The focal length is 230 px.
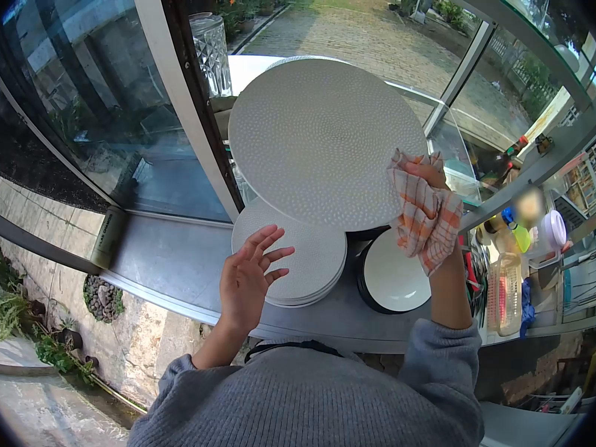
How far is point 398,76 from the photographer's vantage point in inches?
126.01

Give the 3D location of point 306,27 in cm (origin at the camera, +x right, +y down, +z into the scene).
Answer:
(23.2, -466.4, 399.0)

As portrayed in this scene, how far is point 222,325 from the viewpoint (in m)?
0.252

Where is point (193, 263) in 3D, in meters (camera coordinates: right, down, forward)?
(-0.252, 0.098, 0.510)

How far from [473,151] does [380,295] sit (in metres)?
0.534

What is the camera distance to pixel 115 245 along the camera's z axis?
485mm

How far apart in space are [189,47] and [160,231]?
0.497 meters

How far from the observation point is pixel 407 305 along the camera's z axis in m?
0.389

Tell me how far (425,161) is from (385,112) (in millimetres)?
76

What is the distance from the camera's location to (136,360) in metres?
1.299

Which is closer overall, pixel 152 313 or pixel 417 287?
pixel 417 287

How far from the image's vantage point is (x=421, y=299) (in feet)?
1.274

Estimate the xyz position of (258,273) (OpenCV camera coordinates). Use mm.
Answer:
(-53, 67, 300)

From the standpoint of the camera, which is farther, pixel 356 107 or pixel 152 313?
pixel 152 313

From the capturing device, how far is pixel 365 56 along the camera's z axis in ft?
10.896

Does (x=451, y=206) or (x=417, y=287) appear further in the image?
(x=417, y=287)

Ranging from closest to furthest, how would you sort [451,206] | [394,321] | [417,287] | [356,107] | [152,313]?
[451,206] → [356,107] → [417,287] → [394,321] → [152,313]

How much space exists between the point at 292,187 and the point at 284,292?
0.811ft

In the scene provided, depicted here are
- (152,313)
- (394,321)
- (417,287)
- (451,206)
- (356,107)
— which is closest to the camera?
(451,206)

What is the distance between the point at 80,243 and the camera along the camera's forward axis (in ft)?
5.836

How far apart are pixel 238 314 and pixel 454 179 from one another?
77.5 cm

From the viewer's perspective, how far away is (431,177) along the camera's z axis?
7.48 inches

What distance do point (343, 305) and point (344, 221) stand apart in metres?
0.369
